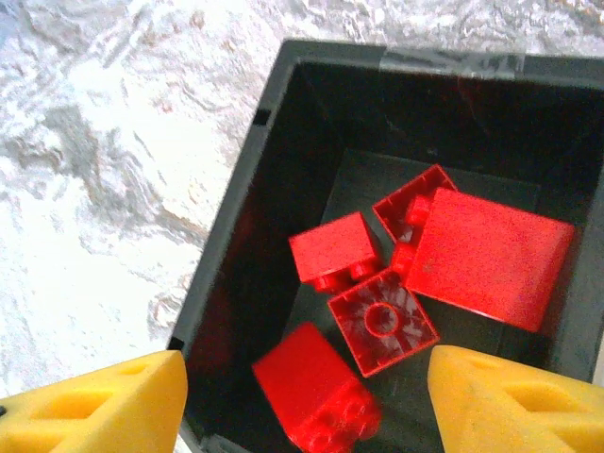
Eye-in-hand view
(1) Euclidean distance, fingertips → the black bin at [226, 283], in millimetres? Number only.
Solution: 55
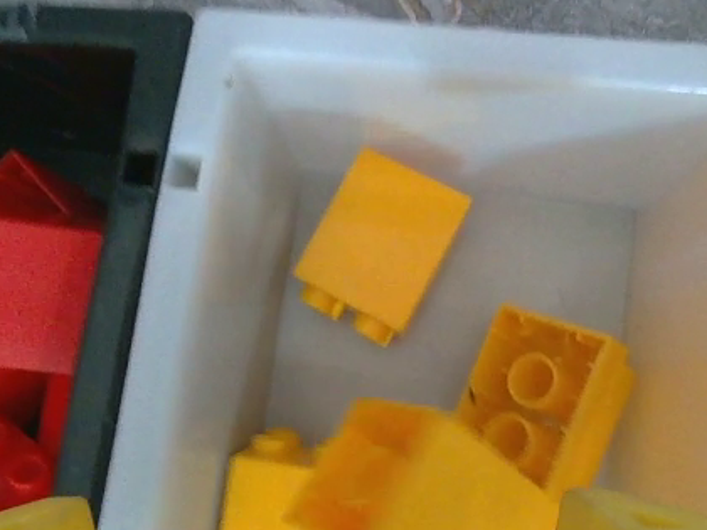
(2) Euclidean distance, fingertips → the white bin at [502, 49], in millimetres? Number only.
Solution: 90
